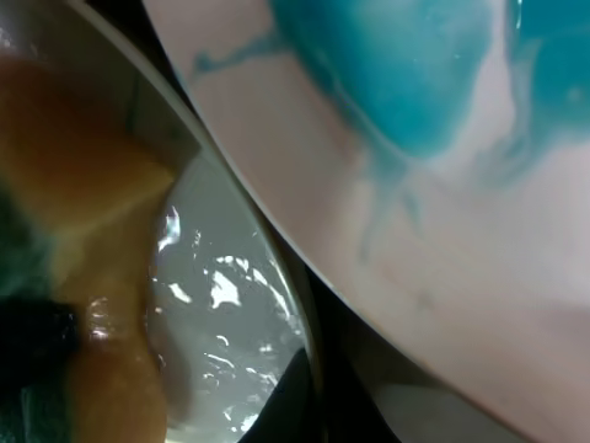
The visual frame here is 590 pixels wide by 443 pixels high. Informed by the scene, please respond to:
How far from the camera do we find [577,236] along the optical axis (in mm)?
65

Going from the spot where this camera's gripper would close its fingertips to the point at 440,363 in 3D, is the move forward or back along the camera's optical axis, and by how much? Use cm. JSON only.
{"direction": "back", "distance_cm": 3.1}

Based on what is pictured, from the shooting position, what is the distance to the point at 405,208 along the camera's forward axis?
72 millimetres

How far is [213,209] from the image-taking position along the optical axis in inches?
3.79

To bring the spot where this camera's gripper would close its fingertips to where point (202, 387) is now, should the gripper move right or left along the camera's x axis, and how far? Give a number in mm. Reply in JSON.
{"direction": "left", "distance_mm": 32}

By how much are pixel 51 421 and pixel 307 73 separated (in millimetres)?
103

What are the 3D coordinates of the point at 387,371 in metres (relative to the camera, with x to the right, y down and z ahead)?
(0.022, 0.035, 0.093)

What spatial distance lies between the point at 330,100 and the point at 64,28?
0.217 feet

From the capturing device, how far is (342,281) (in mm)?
68

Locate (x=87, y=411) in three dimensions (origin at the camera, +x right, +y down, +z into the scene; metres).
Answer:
(-0.052, 0.048, 0.104)

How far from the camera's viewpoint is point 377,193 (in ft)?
0.239

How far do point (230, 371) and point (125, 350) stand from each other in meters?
0.030

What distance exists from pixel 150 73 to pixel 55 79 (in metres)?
0.027

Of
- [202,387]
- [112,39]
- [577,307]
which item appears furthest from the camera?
[202,387]

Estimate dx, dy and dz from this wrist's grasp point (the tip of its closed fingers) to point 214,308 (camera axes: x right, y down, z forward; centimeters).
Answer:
(-2.7, -1.2, 1.0)

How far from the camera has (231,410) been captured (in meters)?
0.115

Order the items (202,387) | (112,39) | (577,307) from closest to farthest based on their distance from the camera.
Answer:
(577,307), (112,39), (202,387)

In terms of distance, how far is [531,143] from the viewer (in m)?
0.063

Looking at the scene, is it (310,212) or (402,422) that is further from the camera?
(402,422)

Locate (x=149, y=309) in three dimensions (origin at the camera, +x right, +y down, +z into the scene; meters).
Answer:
(-0.041, 0.025, 0.115)

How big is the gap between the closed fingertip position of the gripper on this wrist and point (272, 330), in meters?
0.015

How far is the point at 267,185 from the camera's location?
0.234ft

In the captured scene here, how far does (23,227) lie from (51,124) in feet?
0.077

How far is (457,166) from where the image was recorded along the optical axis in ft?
0.225

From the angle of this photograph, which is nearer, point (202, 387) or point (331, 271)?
point (331, 271)

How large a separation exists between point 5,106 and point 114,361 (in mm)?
68
